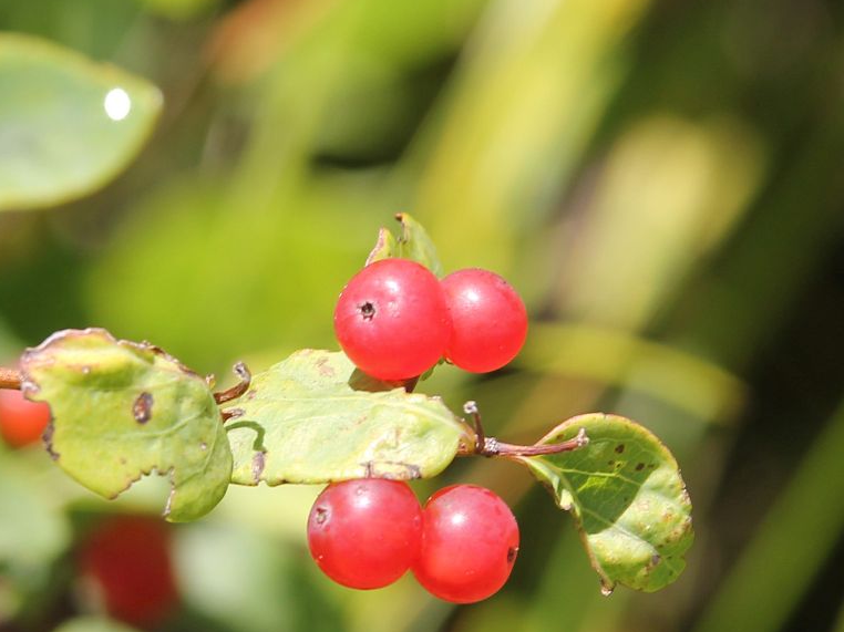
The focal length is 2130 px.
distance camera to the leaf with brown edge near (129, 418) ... 13 centimeters
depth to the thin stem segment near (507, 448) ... 13 centimeters
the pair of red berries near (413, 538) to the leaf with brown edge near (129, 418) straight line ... 2 centimeters
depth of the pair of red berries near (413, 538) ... 14 centimeters
